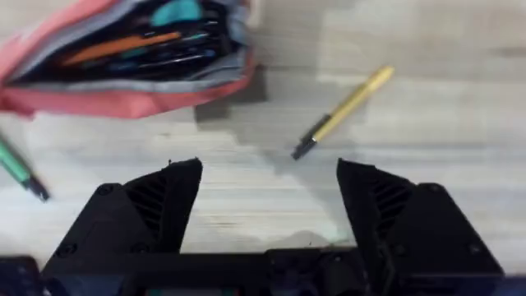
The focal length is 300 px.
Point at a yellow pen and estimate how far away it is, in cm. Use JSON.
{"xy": [343, 111], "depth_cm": 33.3}
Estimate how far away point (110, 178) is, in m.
0.350
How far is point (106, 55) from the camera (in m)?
0.258
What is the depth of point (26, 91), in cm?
21.5
